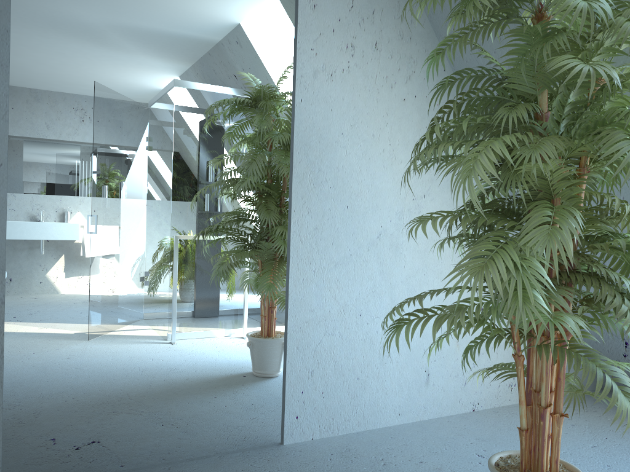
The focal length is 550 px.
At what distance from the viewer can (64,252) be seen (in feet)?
6.58

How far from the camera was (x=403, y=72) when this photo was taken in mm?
2673

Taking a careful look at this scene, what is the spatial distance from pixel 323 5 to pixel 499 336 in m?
1.63

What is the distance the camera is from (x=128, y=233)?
2.11 meters

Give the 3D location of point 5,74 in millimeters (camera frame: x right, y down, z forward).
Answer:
(-1069, -557, 1883)

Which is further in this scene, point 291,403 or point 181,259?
point 291,403

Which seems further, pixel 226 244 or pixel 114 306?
pixel 226 244

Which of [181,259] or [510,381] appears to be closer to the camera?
[181,259]

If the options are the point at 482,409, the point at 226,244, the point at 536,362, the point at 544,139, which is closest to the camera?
the point at 544,139

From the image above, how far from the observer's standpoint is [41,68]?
1.95 meters

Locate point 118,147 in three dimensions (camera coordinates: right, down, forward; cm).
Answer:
(-75, -34, 208)

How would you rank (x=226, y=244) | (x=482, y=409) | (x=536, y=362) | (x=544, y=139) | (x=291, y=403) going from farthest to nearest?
(x=482, y=409) > (x=291, y=403) > (x=226, y=244) > (x=536, y=362) > (x=544, y=139)

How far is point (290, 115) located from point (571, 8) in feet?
4.31

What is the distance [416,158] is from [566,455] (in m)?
1.63

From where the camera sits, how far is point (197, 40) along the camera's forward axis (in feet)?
7.24

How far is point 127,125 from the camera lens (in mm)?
2093

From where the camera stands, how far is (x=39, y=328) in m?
1.98

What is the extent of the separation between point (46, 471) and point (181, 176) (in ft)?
3.96

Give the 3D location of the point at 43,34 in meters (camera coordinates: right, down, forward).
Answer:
(-0.97, -0.72, 1.95)

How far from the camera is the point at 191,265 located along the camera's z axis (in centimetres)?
223

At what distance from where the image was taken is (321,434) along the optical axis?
253 centimetres

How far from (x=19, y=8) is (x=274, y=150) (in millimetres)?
1063

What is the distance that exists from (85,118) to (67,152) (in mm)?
142
